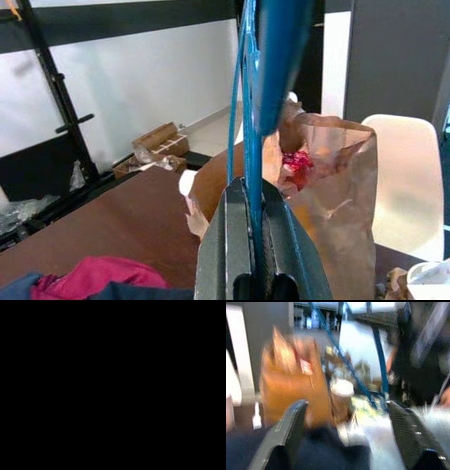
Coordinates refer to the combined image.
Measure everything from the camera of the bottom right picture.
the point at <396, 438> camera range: 4 inches
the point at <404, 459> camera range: 3 inches
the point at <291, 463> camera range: 3 inches
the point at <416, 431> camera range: 3 inches
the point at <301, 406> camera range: 4 inches
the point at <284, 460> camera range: 3 inches
